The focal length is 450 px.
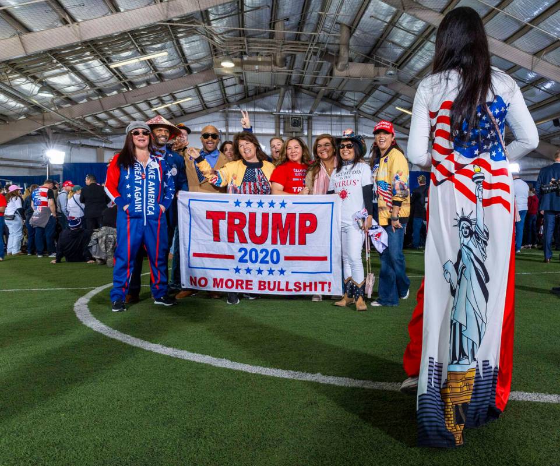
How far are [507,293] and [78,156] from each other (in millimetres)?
27257

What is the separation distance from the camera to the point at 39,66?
1510 centimetres

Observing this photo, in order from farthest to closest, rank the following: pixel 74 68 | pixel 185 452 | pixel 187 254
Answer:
pixel 74 68, pixel 187 254, pixel 185 452

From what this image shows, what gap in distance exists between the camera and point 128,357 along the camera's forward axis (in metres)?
2.81

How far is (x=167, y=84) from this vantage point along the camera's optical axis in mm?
19656

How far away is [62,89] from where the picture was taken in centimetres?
1795

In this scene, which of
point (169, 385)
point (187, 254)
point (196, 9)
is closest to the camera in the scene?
point (169, 385)

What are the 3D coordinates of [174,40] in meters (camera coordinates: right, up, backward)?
(-3.78, 6.91, -16.03)

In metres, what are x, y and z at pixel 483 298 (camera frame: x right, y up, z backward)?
(0.80, -0.26, -1.75)

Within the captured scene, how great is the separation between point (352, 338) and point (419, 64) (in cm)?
1718

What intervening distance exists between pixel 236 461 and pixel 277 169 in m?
3.64

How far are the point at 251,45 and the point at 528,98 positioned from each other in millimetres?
11336

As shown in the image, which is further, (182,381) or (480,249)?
(182,381)

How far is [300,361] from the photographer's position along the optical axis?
9.12 ft

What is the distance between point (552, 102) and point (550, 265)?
1218 cm

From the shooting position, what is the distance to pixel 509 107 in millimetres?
1835

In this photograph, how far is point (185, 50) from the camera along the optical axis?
58.0 ft

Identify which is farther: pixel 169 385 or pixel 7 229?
pixel 7 229

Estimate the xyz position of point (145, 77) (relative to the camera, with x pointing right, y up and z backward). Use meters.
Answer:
(-5.70, 6.58, -18.94)

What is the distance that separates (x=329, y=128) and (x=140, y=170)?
2391cm

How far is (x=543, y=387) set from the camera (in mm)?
2352

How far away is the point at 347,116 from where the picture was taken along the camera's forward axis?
27094mm

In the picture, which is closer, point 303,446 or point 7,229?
point 303,446
